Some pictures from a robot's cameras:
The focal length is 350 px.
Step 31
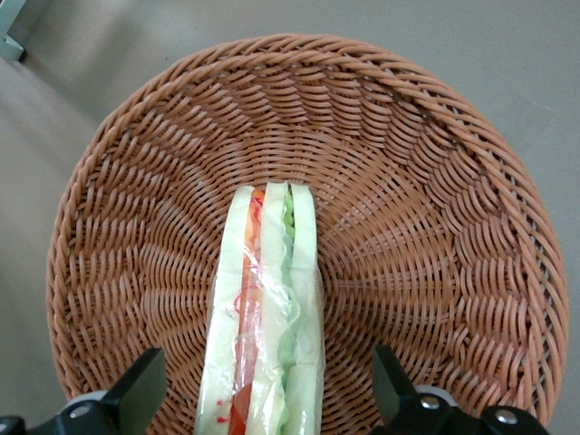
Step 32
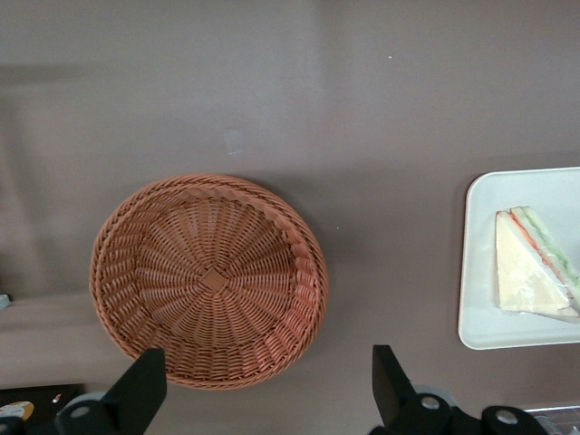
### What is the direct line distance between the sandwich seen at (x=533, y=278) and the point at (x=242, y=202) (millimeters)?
In the real scene, the sandwich seen at (x=533, y=278) and the point at (x=242, y=202) are separated by 379 millimetres, point to point.

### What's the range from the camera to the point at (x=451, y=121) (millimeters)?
The z-distance from the camera to the point at (x=451, y=121) is 449 millimetres.

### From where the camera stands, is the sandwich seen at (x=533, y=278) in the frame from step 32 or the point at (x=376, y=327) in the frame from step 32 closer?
The nearer to the camera, of the sandwich seen at (x=533, y=278) in the frame from step 32 and the point at (x=376, y=327) in the frame from step 32, is the sandwich seen at (x=533, y=278) in the frame from step 32.

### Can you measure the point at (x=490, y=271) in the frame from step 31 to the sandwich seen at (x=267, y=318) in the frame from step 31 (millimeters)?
The actual distance between the point at (x=490, y=271) in the frame from step 31 and the sandwich seen at (x=267, y=318) in the frame from step 31 is close to 123 millimetres.

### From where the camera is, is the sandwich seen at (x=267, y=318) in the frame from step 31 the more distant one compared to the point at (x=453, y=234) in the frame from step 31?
No.

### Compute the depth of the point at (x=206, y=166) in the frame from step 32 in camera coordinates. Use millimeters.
The point at (x=206, y=166) in the frame from step 32 is at a depth of 457 millimetres.

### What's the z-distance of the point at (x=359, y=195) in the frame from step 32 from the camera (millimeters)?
The point at (x=359, y=195) in the frame from step 32 lies at roughly 470 millimetres from the camera.

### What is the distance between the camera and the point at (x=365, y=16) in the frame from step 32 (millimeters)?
The camera is separated from the point at (x=365, y=16) in the frame from step 32 by 417 millimetres.

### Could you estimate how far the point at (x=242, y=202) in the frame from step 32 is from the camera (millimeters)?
The z-distance from the camera to the point at (x=242, y=202) in the frame from step 32 is 447 millimetres.

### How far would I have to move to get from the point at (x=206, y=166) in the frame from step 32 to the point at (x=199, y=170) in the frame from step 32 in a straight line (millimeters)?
The segment joining the point at (x=206, y=166) in the frame from step 32 and the point at (x=199, y=170) in the frame from step 32 has a length of 10 millimetres.

